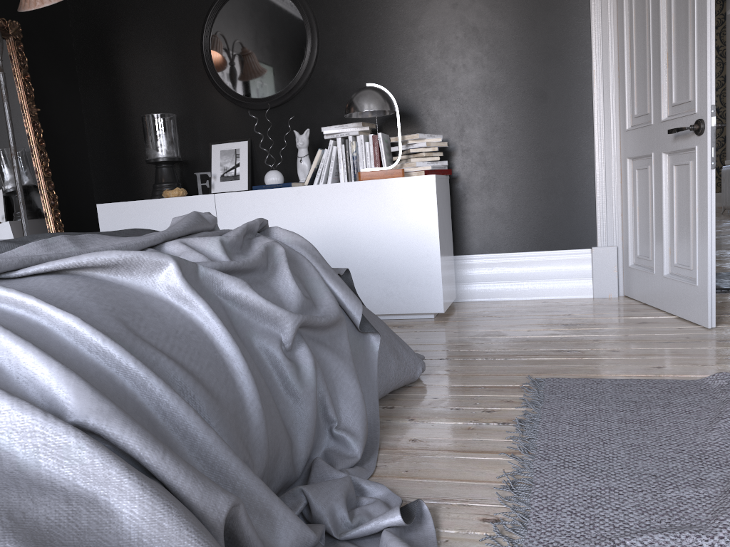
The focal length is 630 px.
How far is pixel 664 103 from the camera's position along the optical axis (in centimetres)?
342

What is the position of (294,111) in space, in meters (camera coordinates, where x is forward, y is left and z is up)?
(4.61, 0.52, 1.28)

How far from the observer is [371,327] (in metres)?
2.25

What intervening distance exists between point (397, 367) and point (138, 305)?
1.22m

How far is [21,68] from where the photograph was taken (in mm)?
4442

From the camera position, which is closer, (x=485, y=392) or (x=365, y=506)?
(x=365, y=506)

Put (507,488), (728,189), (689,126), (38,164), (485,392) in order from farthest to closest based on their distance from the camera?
(728,189) > (38,164) > (689,126) > (485,392) > (507,488)

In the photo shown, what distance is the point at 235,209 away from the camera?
4143 millimetres

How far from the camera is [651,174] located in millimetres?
3669

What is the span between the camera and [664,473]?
1658mm

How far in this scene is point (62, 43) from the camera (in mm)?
4906

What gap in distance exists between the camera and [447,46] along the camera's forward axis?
4.25 meters

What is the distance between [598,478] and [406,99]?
3275 millimetres

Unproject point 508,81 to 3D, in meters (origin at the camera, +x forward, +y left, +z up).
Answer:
(4.18, -0.95, 1.35)

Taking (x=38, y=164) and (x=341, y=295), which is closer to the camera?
(x=341, y=295)

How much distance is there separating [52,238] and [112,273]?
0.35 metres

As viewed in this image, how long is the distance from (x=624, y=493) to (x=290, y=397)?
0.89 m

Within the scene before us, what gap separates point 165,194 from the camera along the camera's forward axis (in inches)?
177

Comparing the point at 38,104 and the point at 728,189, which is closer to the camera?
the point at 38,104

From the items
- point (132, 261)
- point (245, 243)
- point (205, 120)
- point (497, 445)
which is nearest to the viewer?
point (132, 261)

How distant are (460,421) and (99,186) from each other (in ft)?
13.5

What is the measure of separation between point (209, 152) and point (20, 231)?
1.42 metres

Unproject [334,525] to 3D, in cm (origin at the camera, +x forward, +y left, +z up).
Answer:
(145, 7, -55)
